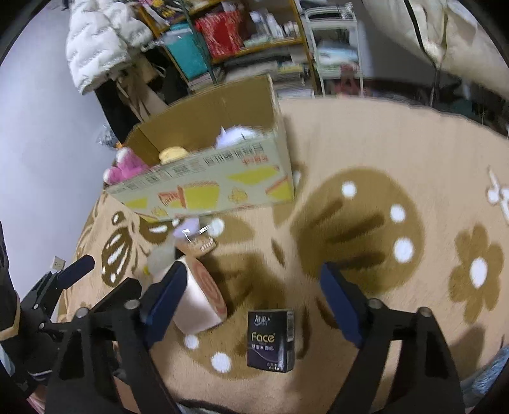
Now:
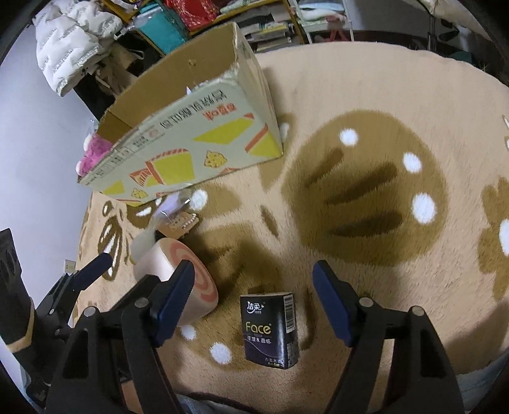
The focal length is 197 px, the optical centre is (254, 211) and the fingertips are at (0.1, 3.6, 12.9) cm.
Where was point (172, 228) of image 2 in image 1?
[191, 248]
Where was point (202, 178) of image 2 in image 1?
[222, 209]
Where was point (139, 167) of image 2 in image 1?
[169, 190]
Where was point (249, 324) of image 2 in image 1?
[255, 334]
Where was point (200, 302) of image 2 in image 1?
[212, 315]
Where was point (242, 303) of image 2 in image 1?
[250, 316]
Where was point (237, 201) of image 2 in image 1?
[251, 233]
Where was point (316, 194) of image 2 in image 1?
[318, 233]
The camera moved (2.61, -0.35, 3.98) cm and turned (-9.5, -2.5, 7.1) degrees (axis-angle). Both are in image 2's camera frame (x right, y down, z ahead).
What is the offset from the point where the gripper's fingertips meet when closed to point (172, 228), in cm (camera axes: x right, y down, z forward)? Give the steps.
Same point in image 1: (191, 248)
Lens distortion: too large to triangulate
Estimated depth ≈ 20.8 cm
Right of the camera ≈ -9.2 cm
Down from the camera ≈ 1.9 cm
Offset = (right, down, depth) - fingertips = (-9.2, 1.9, 20.8) - (0.1, 3.6, 12.9) = (-9.3, -1.7, 7.9) cm
Between the fingers? no
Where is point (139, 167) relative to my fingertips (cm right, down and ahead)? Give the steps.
Same point in image 1: (169, 190)
Lens distortion: too large to triangulate
Estimated depth ≈ 18.2 cm
Right of the camera ≈ -12.3 cm
Down from the camera ≈ -4.7 cm
Offset = (right, down, depth) - fingertips = (-12.3, -4.7, 18.2) - (0.1, 3.6, 12.9) = (-12.4, -8.3, 5.3) cm
Between the fingers? no
